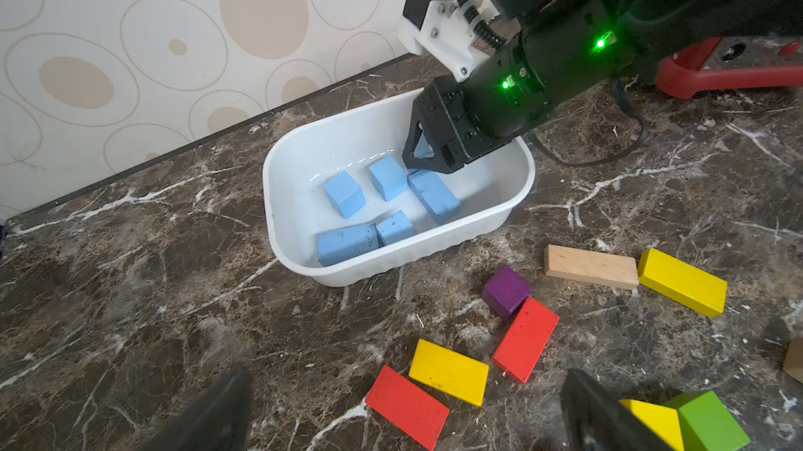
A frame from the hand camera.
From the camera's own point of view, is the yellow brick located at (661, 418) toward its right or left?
right
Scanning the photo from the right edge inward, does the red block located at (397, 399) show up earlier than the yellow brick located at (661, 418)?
no
